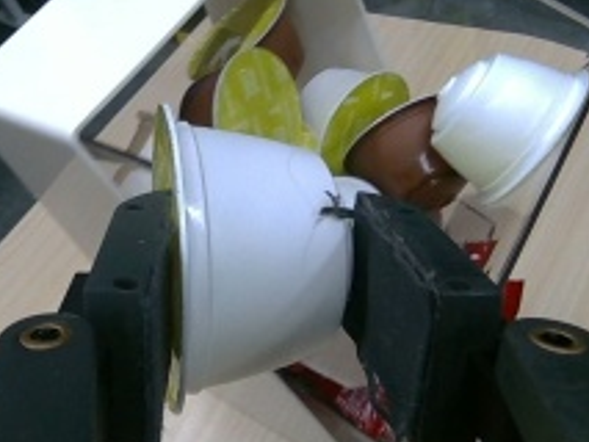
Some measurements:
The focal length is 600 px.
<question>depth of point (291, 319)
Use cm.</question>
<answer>9.8 centimetres</answer>
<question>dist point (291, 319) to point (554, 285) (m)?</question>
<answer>0.322 metres</answer>
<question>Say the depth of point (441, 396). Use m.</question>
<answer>0.080 metres</answer>
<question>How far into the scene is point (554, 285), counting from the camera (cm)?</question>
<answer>38.0 centimetres</answer>
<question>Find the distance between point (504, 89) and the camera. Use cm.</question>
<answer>20.4 centimetres</answer>
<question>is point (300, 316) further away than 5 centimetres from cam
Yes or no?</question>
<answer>Yes</answer>
